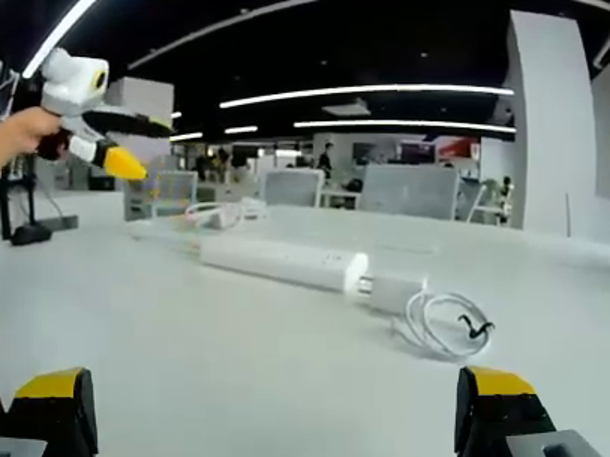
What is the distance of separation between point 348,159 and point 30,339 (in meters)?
4.90

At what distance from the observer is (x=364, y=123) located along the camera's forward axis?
4.73 metres

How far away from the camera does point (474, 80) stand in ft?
11.39

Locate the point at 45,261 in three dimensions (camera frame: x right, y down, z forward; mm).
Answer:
(-379, 46, 351)

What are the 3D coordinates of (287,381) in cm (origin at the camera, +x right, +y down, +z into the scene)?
(-0.9, 8.9, 17.1)

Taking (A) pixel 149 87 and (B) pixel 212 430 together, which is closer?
(B) pixel 212 430

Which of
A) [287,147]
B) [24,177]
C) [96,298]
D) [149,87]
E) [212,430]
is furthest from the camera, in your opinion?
[287,147]

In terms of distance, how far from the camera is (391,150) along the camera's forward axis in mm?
4568

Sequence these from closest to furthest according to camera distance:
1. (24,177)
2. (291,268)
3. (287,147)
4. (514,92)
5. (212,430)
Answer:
(212,430), (291,268), (24,177), (514,92), (287,147)

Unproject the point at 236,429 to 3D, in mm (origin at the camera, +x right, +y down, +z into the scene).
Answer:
(-31, 96, 127)

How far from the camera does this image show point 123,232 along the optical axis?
59.6 centimetres

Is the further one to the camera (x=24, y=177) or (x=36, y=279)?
(x=24, y=177)

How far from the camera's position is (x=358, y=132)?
4.81 m

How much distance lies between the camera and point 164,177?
296.0 centimetres

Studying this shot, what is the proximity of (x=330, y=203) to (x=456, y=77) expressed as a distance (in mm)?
2570

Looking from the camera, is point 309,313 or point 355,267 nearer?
point 309,313

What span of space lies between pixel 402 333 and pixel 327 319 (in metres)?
0.06

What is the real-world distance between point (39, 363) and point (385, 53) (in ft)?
13.49

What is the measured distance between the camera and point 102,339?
7.41 inches

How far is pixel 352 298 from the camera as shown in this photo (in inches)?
12.13

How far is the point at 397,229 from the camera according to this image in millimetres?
765

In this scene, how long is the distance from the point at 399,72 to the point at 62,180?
5.76 metres

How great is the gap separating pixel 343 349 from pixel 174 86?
5545mm
